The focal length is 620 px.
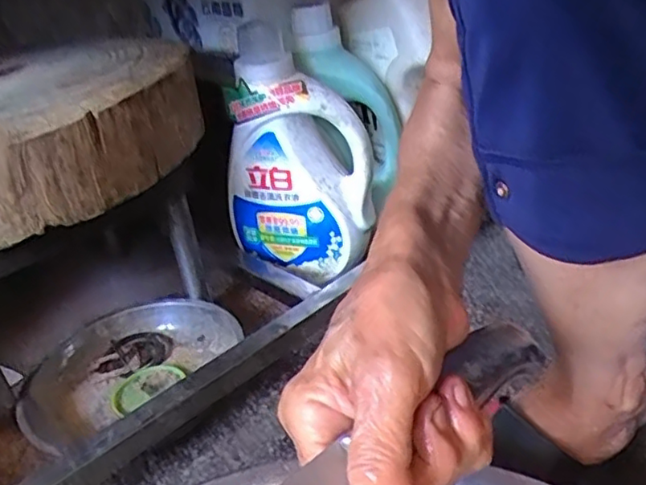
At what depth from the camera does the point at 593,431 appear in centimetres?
42.1

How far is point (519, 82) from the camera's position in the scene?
0.864 feet

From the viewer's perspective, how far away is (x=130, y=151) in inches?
20.81

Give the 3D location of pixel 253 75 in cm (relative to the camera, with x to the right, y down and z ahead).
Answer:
(-7.3, -17.5, 64.7)

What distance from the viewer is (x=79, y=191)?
1.638 feet

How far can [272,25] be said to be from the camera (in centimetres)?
66.9

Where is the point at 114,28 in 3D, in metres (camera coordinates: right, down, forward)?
(-0.317, -0.325, 0.940)

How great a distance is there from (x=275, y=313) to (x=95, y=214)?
0.853ft

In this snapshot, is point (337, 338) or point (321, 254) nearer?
point (337, 338)

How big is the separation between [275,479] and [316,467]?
155 millimetres

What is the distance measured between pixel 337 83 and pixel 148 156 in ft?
0.96

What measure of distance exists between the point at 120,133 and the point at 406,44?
0.40m

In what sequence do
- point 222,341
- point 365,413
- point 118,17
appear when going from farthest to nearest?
point 118,17
point 222,341
point 365,413

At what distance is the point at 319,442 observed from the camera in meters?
0.24

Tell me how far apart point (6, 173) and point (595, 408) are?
0.45m

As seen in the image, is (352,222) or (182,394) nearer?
(182,394)

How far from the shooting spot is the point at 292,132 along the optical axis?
67.0cm

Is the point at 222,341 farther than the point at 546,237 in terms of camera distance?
Yes

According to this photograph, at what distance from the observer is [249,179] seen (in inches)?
27.91

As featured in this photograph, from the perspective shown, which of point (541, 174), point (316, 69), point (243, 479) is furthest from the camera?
point (316, 69)

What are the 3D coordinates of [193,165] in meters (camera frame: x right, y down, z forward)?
(-0.133, -0.079, 0.636)

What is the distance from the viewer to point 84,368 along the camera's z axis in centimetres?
66.1

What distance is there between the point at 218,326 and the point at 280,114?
239 millimetres
